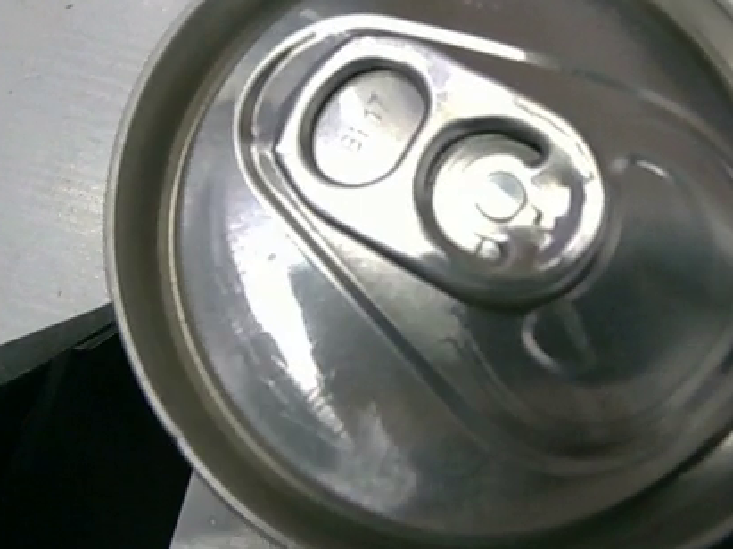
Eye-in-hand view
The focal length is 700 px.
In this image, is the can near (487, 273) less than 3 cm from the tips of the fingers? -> no
